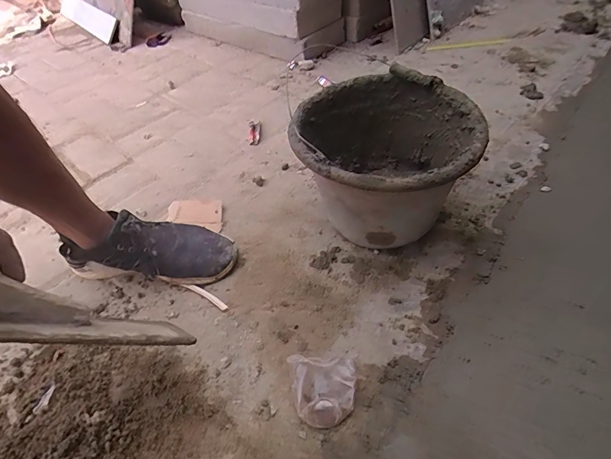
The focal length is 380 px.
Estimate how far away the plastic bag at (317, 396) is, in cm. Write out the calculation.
Edges: (320, 357), (320, 428)
Actual span ≈ 9.2 cm
Span in the image = 428 − 357 = 71 px
Depth = focal length × actual span ÷ span in the image = 380 × 9.2 ÷ 71 = 49.2 cm
